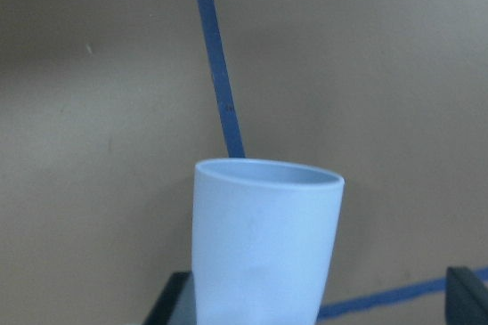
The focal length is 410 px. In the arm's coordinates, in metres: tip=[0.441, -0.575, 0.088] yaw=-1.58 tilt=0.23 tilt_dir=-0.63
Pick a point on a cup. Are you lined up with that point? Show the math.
Cup: pixel (265, 215)
Where the gripper would land: (304, 262)
Error right in the image: about -0.018 m
Error up in the image: about 0.023 m
Image right, in the arm's axes = (cos(yaw), sin(yaw)) = (cos(-1.58), sin(-1.58)) = (-0.009, -1.000)
Image up, in the arm's axes = (-sin(yaw), cos(yaw)) = (1.000, -0.009)
Move = error right * image right + error up * image up = -0.018 * (-0.009, -1.000) + 0.023 * (1.000, -0.009) = (0.023, 0.018) m
New position = tip + move = (0.441, -0.575) + (0.023, 0.018) = (0.464, -0.557) m
Distance to move = sqrt(0.023^2 + 0.018^2) = 0.029 m
Lined up (within 0.02 m)? 0.029 >= 0.02, so no
